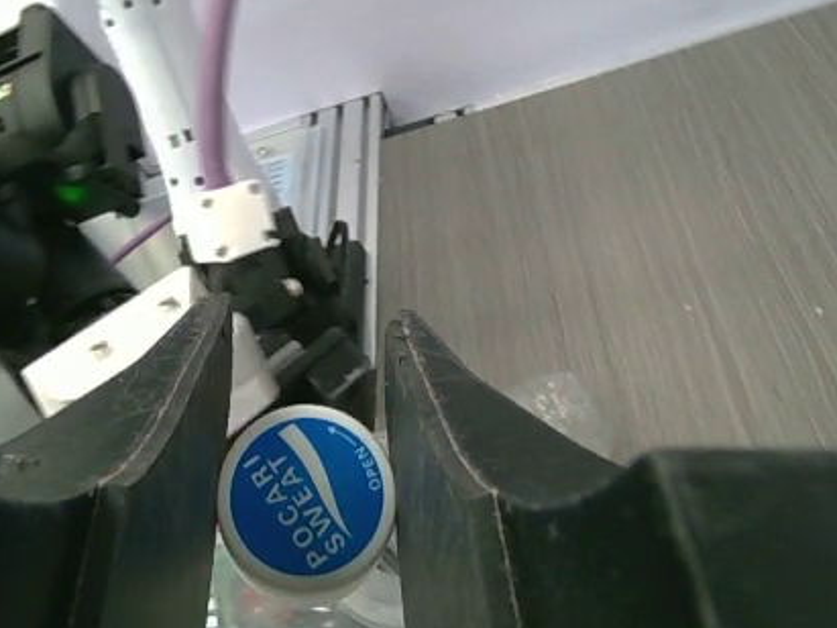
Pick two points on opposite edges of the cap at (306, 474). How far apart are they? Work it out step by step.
Physical span ~ 2.9 cm
Opposite edges: (306, 406), (306, 602)
Span in pixels = 602 - 406 = 196 px
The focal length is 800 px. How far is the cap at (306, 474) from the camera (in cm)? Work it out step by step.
Depth = focal length * physical span / span in pixels = 800 * 2.9 / 196 = 11.8 cm
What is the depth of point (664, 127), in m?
0.63
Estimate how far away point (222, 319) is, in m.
0.13
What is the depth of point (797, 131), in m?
0.57
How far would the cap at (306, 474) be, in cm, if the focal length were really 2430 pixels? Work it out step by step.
Depth = focal length * physical span / span in pixels = 2430 * 2.9 / 196 = 36.0 cm
